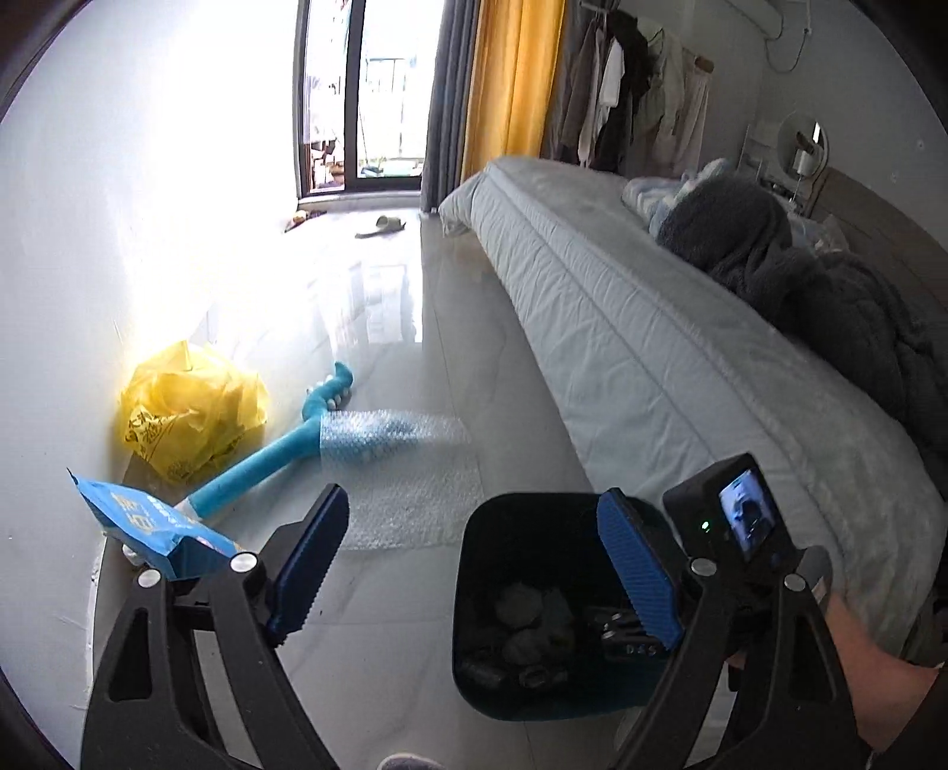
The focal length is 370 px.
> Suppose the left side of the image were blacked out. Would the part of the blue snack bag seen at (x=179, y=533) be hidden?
yes
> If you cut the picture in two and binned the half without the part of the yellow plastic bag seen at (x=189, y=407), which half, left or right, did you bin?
right
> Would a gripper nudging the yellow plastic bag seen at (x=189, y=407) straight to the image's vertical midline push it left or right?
right
